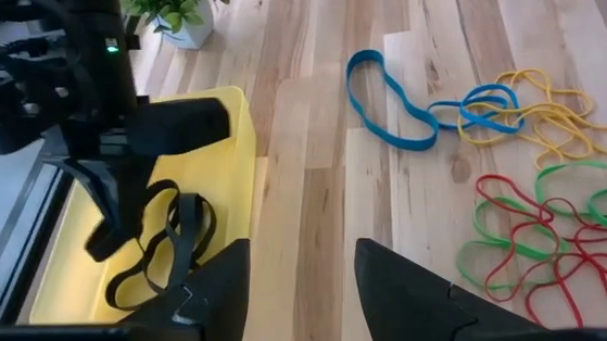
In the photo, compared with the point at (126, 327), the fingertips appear higher.
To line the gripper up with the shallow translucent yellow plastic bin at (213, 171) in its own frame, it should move 87 mm left and 59 mm down.
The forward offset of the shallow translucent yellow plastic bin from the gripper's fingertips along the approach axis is 306 mm.
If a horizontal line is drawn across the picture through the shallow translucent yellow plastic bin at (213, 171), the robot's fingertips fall below it.
